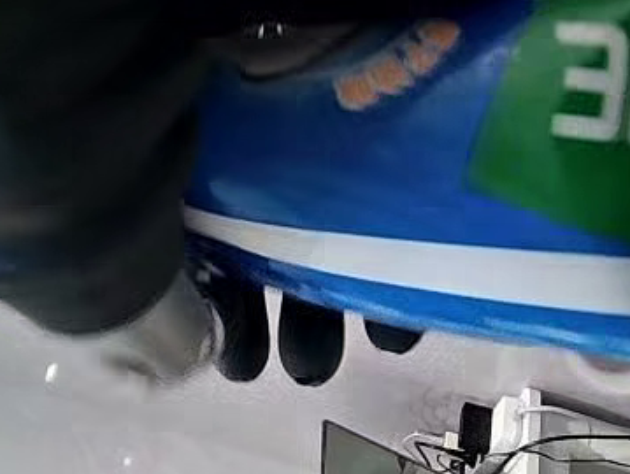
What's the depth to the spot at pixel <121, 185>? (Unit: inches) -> 3.0 in.
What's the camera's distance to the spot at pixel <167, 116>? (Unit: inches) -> The spot at pixel <167, 116> sits about 3.1 in away.
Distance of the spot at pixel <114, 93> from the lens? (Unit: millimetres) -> I'd say 69 mm.
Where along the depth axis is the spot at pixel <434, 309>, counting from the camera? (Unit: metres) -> Approximately 0.087 m.
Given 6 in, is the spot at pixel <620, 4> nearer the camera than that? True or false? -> True.
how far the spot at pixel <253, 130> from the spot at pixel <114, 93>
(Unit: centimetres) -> Approximately 2.5 cm.
